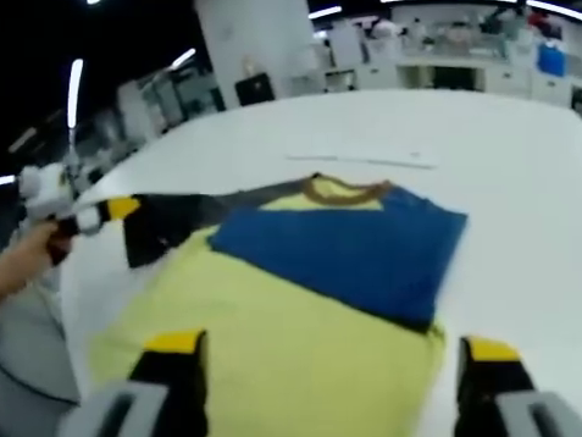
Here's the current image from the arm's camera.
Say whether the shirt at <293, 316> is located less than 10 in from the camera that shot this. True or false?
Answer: true
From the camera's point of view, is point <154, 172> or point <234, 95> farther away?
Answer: point <234, 95>
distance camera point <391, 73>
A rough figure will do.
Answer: ~75 in
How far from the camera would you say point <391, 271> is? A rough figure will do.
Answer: ~9 in
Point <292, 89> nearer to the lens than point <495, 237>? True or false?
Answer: false
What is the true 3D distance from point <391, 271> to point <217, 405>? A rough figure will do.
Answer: ~8 in
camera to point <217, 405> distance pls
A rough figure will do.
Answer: ~7 in
